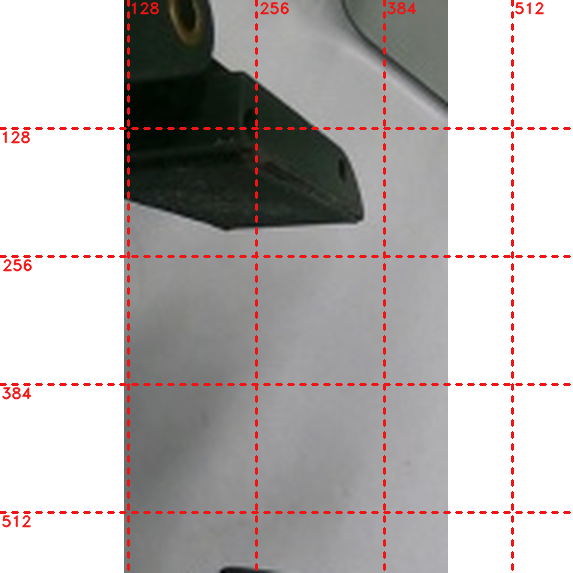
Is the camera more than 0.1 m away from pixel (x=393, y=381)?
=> yes
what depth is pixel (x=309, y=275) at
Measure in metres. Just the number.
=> 0.140
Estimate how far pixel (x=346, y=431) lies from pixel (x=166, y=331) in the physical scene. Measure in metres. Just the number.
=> 0.043
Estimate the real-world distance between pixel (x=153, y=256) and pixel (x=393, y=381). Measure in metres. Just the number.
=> 0.057
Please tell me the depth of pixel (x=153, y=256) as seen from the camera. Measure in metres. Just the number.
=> 0.128
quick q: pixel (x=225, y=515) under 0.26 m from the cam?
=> yes
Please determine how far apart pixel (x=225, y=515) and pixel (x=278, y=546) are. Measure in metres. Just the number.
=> 0.013
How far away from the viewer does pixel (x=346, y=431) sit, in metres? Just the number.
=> 0.139
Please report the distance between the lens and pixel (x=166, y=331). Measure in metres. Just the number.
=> 0.127
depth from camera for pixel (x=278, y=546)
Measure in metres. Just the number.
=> 0.129
